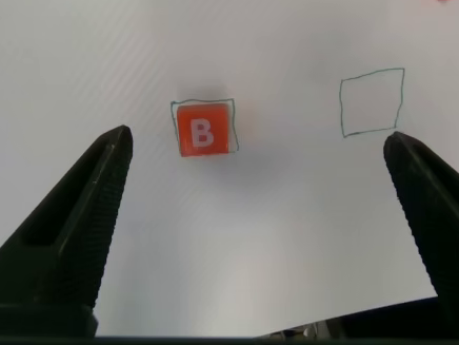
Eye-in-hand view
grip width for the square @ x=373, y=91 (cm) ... 4.2
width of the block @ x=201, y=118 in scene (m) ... 0.031
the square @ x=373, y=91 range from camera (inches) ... 8.7
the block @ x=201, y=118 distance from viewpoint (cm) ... 20.4
